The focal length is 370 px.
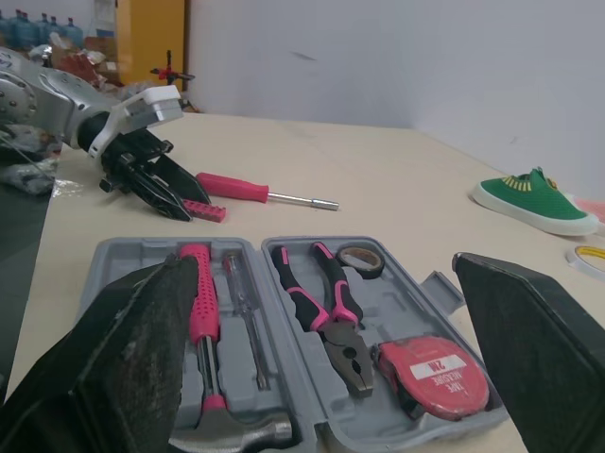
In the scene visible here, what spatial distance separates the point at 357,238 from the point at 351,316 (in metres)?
0.11

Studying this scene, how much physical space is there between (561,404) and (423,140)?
0.86 m

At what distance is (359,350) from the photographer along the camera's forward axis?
23.6 cm

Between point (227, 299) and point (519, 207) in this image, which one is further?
point (519, 207)

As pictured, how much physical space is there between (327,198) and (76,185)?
283 millimetres

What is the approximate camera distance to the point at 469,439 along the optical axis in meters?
0.21

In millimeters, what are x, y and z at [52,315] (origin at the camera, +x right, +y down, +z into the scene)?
(-160, 57, 237)

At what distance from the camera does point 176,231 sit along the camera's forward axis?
347 millimetres

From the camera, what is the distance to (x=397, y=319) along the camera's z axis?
0.28 meters

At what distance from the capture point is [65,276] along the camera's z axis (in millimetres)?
270

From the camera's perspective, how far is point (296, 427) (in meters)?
0.18

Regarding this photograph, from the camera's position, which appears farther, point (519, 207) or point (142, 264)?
point (519, 207)

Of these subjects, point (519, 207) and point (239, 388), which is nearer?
point (239, 388)

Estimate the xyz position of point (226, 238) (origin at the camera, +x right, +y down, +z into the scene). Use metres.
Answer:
(-0.064, 0.010, 0.314)

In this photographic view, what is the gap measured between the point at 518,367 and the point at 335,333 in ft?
0.59

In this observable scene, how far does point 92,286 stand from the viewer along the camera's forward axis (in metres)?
0.24

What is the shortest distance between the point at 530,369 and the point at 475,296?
0.92 inches

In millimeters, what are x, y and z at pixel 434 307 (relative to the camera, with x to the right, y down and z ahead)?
(100, 61, 281)

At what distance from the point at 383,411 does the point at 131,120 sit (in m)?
0.32

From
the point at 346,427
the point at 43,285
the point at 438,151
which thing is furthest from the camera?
the point at 438,151

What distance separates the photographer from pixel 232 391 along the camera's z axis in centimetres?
19.8

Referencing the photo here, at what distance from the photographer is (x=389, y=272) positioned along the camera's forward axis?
1.075 ft

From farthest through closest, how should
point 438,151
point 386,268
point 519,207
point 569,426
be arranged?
1. point 438,151
2. point 519,207
3. point 386,268
4. point 569,426
